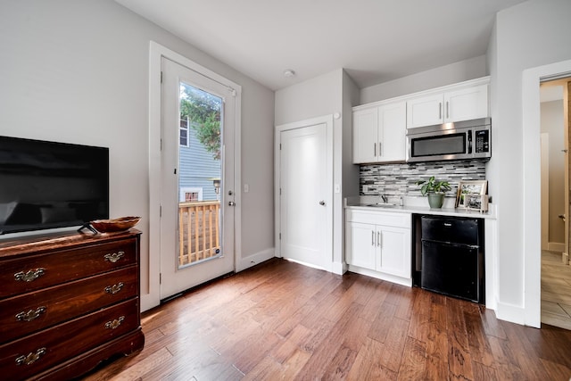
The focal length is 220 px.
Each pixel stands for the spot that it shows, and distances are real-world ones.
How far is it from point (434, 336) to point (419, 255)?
100 centimetres

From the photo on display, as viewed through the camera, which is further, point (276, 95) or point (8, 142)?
point (276, 95)

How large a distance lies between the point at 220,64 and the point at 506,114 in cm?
304

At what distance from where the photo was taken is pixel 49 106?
1.58 m

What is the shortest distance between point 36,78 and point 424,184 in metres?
3.95

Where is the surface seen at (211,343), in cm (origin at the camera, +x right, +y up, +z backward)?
(-55, -114, -165)

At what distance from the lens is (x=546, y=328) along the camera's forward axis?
1802mm

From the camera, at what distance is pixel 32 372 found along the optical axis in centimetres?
117

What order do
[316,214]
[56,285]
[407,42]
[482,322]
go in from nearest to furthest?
1. [56,285]
2. [482,322]
3. [407,42]
4. [316,214]

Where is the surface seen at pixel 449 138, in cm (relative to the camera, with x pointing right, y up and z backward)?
(191, 60, -258)

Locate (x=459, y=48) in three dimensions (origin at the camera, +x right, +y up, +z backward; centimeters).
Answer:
(199, 163, -254)

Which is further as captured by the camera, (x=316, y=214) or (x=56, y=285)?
(x=316, y=214)

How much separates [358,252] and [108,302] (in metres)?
2.58

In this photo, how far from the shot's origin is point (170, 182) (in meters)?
2.28

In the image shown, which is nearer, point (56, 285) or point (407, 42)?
point (56, 285)

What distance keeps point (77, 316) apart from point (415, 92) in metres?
4.06

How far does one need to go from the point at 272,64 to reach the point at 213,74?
2.52 ft

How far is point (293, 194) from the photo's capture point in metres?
3.47

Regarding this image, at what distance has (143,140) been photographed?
207 centimetres

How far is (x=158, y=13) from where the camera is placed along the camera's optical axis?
2.03 meters

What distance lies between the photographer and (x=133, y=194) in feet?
6.57

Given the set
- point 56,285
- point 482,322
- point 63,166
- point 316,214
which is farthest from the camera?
point 316,214

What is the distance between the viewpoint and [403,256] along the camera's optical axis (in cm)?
258
